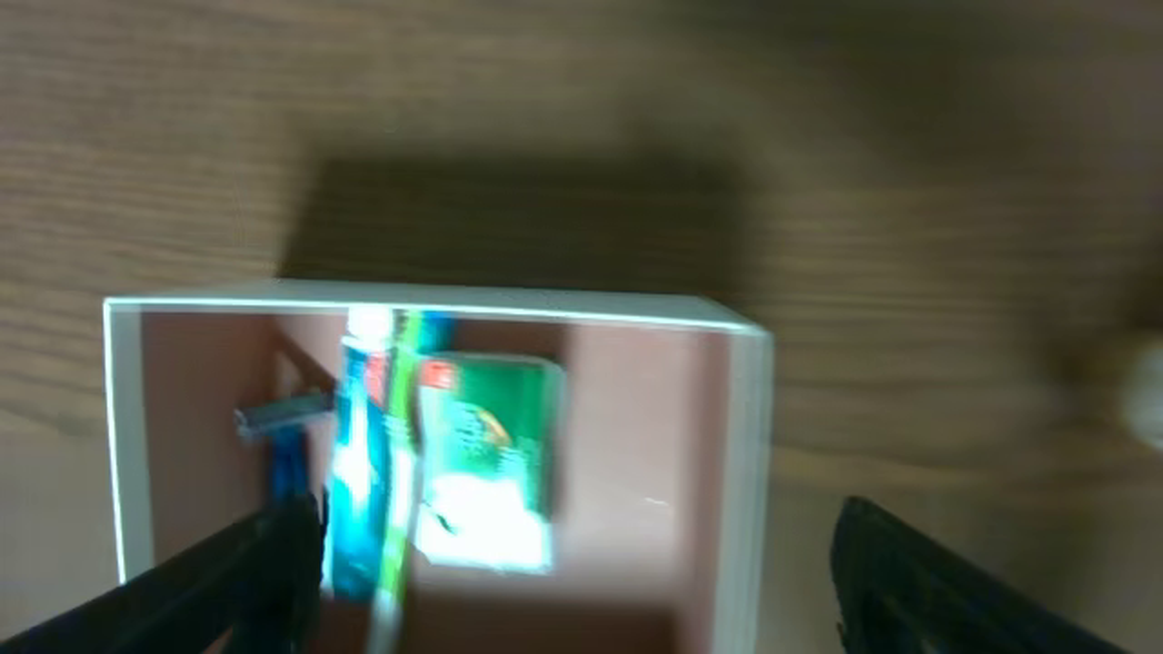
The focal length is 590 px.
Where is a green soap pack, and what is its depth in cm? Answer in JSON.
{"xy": [491, 393], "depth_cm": 23.4}
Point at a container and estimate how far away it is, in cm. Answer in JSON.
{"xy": [647, 589], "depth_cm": 26.9}
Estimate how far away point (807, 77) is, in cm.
24.1
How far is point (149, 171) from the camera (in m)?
0.258
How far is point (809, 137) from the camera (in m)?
0.244
